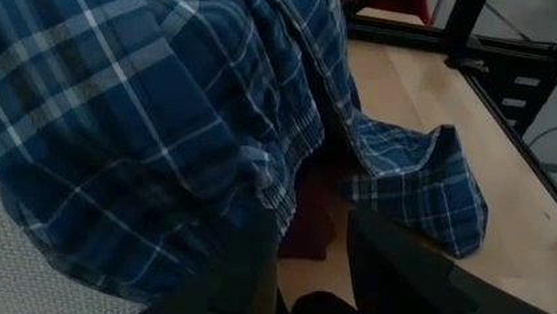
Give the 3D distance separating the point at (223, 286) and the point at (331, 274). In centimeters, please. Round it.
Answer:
Roughly 29 cm.
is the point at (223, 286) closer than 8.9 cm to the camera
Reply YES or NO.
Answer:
YES.
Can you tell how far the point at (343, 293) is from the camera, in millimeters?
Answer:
Roughly 329 mm.
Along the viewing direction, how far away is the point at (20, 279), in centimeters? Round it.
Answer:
Roughly 21 cm.
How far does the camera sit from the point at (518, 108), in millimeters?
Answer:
Roughly 836 mm.
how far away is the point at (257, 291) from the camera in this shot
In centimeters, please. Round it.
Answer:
Roughly 7 cm.
